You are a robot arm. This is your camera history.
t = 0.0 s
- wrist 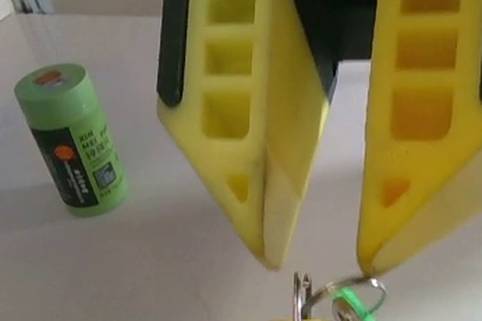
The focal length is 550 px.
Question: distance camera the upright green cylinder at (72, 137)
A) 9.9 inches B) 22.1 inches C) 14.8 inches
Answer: C)

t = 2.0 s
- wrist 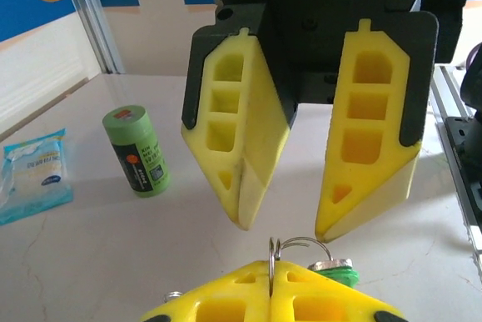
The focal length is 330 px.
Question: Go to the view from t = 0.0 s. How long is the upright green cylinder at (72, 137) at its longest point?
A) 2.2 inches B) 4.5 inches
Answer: B)

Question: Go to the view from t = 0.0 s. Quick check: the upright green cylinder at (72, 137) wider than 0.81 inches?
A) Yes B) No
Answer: A)

